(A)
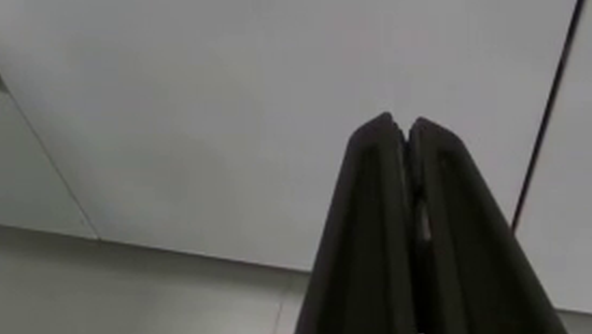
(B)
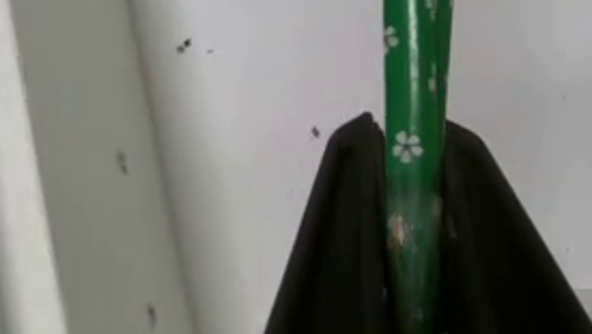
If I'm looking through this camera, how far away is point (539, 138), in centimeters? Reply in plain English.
Relative to the camera, point (539, 138) sits at a depth of 32.1 cm.
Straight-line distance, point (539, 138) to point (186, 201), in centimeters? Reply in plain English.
The distance of point (539, 138) from point (186, 201) is about 16.8 cm.
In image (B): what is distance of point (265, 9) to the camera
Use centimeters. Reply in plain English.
The depth at point (265, 9) is 34.6 cm.
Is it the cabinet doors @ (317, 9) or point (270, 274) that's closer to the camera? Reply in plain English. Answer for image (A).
Depth-wise, of the cabinet doors @ (317, 9) and point (270, 274), the nearer is the cabinet doors @ (317, 9).
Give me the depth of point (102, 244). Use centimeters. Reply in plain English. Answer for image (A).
In camera coordinates, point (102, 244) has a depth of 84.6 cm.
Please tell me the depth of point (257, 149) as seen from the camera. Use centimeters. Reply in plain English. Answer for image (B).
Point (257, 149) sits 33.8 cm from the camera.
